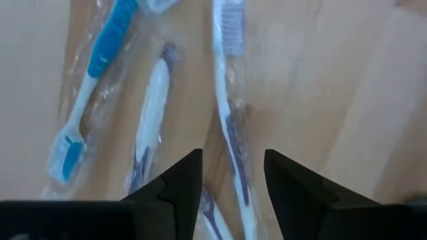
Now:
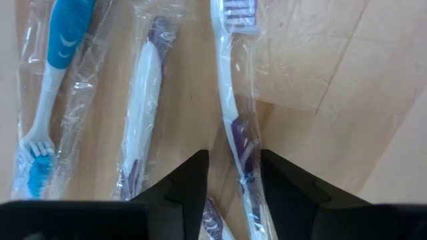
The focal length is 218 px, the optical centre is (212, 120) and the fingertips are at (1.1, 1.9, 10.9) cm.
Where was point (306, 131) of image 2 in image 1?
[275, 128]
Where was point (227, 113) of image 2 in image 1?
[222, 111]
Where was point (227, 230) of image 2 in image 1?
[218, 208]
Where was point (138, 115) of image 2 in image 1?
[151, 111]
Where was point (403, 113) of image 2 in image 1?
[343, 116]
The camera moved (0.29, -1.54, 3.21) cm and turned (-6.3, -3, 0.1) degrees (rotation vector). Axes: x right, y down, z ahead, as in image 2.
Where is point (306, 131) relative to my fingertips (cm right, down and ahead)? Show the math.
In image 1: (275, 128)
Lens distortion: small
With the camera's turn undone = (275, 128) rotated by (6.3, 3, -0.1) degrees = (288, 104)
Shift in y = 104 - 131 = -27 px
Pixels from centre = 104 - 120 = -16 px
Depth = (focal length * move down - pixels from centre * move ahead) / shift = (218 * (-1.54) - (-16) * 3.21) / (-27) = (-335.72 - (-51.36)) / (-27) = -284.36 / (-27) = 10.5 cm
Right of the camera = (x - centre x) * depth / focal length = (306 - 212) * 10.5 / 218 = 4.5 cm
Down from the camera = (y - centre y) * depth / focal length = (131 - 120) * 10.5 / 218 = 0.5 cm
From the fingertips = (right, down, depth) - fingertips = (4.5, 0.5, 10.5) - (1.1, 1.9, 10.9) = (3.4, -1.4, -0.4) cm
Between the fingers? maybe
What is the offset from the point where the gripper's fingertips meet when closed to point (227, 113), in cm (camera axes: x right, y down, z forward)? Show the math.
In image 1: (222, 111)
Lens distortion: small
With the camera's turn undone = (222, 111) rotated by (6.3, 3, -0.1) degrees = (234, 87)
Shift in y = 87 - 113 = -26 px
Pixels from centre = 87 - 120 = -33 px
Depth = (focal length * move down - pixels from centre * move ahead) / shift = (218 * (-1.54) - (-33) * 3.21) / (-26) = (-335.72 - (-105.93)) / (-26) = -229.79 / (-26) = 8.8 cm
Right of the camera = (x - centre x) * depth / focal length = (227 - 212) * 8.8 / 218 = 0.6 cm
Down from the camera = (y - centre y) * depth / focal length = (113 - 120) * 8.8 / 218 = -0.3 cm
From the fingertips = (right, down, depth) - fingertips = (0.6, -0.3, 8.8) - (1.1, 1.9, 10.9) = (-0.5, -2.2, -2.1) cm
Between the fingers? no
